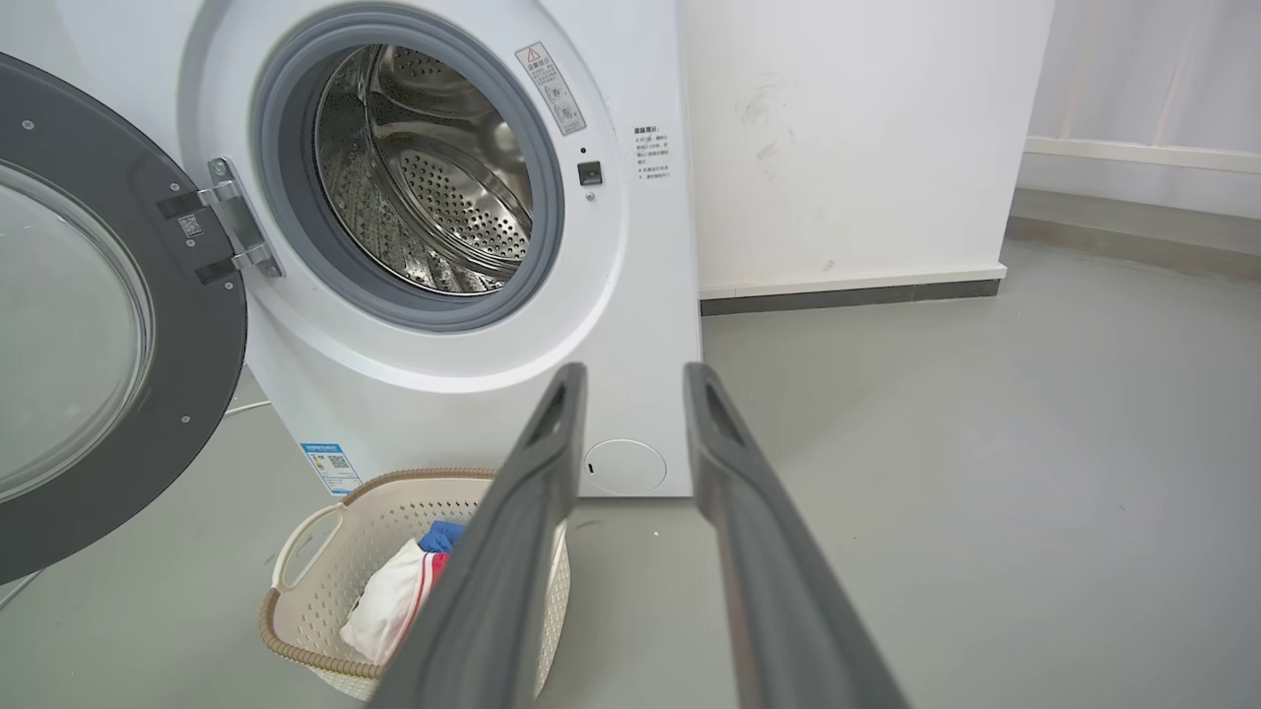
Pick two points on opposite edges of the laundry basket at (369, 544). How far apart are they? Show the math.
Physical size ≈ 23.2 cm
Opposite edges: (303, 664), (411, 471)
Apparent size = √((411 - 303)² + (664 - 471)²) = 221 px
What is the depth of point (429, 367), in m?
0.63
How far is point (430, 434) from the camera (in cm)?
67.5
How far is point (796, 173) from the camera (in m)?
1.00
